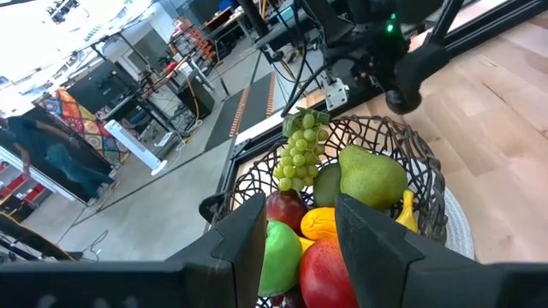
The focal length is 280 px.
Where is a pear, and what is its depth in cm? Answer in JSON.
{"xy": [373, 178], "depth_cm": 32.1}
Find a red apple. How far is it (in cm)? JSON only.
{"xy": [324, 279], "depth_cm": 24.7}
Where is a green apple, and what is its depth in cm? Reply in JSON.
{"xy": [282, 247], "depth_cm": 28.9}
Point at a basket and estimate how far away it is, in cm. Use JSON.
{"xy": [387, 137], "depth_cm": 37.4}
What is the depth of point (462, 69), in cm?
49.5
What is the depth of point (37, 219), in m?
5.30
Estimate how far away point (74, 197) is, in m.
4.33
